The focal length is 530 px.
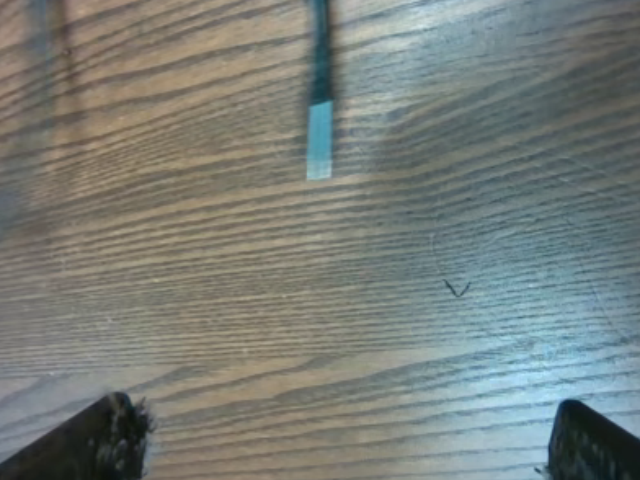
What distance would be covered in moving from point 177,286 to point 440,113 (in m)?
0.140

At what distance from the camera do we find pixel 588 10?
139mm

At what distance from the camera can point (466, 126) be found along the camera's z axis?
0.165 metres

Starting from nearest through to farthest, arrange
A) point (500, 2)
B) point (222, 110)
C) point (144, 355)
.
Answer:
point (500, 2)
point (222, 110)
point (144, 355)

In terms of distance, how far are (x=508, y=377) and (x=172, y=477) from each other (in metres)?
0.204

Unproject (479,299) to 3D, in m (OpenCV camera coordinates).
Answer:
(0.058, 0.022, 0.189)

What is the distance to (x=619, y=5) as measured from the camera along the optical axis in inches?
5.36

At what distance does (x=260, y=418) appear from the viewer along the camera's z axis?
258 millimetres

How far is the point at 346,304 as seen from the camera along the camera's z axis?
211 millimetres

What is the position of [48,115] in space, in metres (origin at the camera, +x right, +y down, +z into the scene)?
(-0.112, -0.052, 0.225)

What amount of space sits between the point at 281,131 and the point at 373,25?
4.9 centimetres

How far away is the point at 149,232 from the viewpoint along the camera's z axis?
232 mm

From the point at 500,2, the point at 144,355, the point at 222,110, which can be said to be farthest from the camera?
the point at 144,355

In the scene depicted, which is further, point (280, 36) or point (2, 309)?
point (2, 309)

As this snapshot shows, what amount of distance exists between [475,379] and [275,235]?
9.6 centimetres

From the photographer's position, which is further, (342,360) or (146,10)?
(342,360)

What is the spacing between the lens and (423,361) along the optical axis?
0.685 feet

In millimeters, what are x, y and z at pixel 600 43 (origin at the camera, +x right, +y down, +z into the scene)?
(78, -55, 141)

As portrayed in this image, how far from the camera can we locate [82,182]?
23.4cm

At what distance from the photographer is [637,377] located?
0.586 ft

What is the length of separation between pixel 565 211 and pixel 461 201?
33 mm

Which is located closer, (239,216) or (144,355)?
(239,216)

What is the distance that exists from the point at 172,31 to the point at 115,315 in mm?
141
